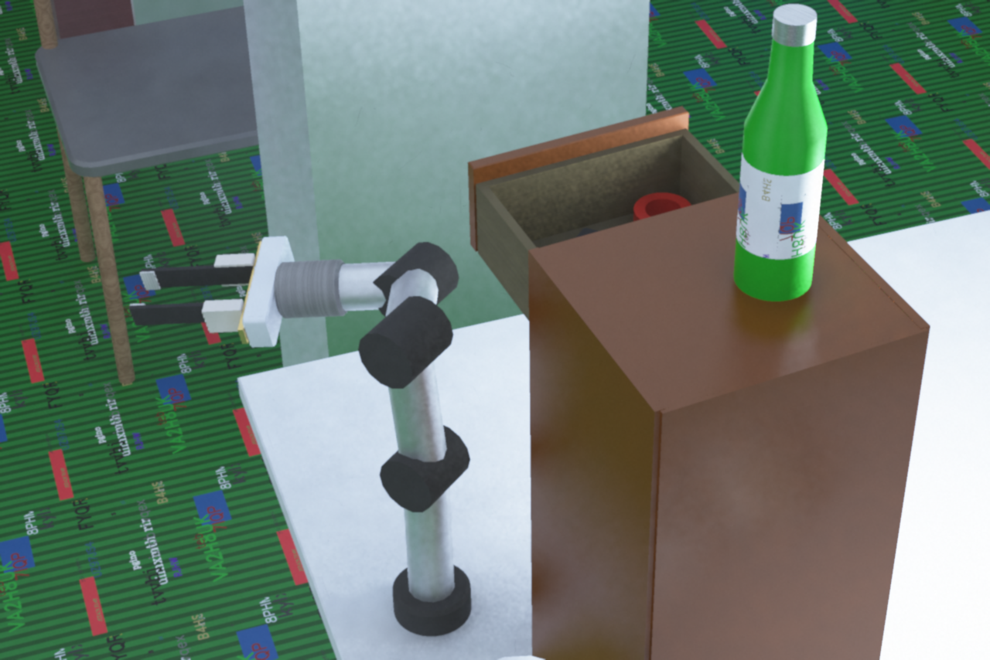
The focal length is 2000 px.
Distance of the bottle at (782, 168) from camera < 0.68 m? Write 1 for yes and 0 for no. Answer: 0
For the point at (652, 250) and the point at (465, 606), which is farther from the camera? Answer: point at (465, 606)
What is the depth value of the point at (128, 355) (metres)? Answer: 3.44
Where along the depth axis is the point at (414, 553), counting from the camera (metres)? Answer: 1.90
